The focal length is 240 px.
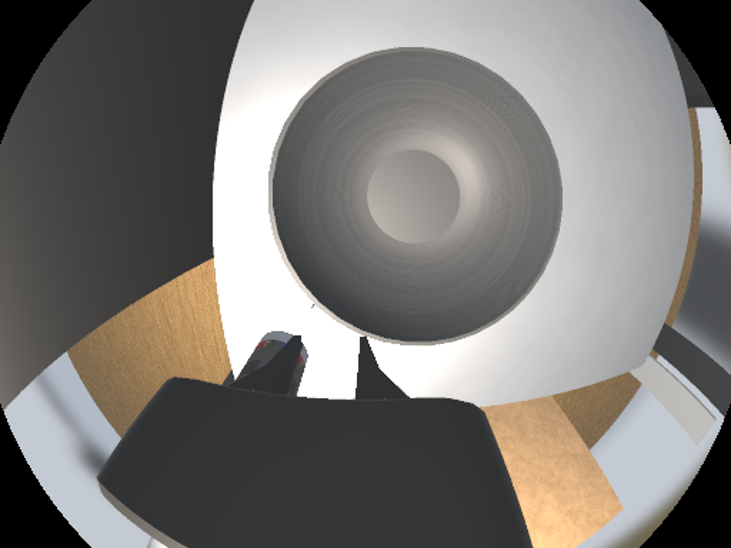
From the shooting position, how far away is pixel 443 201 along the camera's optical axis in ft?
0.530

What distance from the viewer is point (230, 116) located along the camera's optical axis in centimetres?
14.1

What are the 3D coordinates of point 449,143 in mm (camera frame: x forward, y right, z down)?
(144, 58, -91)

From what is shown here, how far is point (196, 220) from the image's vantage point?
55.9 cm

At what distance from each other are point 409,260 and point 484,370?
0.501ft

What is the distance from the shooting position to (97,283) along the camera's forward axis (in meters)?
0.242

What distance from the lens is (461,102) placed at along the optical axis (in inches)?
4.50

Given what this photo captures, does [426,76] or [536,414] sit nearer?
[426,76]

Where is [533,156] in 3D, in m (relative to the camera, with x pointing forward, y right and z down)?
(0.111, 0.103, -0.073)

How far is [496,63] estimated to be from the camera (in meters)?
0.124

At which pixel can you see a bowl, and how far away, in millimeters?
[414, 196], 161 millimeters

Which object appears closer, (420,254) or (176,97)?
(420,254)

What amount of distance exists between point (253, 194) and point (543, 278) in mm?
263

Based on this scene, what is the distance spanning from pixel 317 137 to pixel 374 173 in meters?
0.050

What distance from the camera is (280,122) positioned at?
0.476ft

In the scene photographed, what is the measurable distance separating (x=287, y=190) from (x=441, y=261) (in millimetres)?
115

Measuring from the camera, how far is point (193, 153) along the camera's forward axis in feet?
1.556

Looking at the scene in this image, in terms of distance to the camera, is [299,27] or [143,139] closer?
[299,27]
